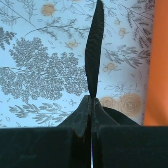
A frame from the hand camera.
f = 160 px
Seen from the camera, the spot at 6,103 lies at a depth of 27 centimeters.
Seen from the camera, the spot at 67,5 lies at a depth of 26 centimeters.
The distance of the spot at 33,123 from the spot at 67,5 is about 21 centimeters.
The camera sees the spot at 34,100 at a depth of 28 centimeters.
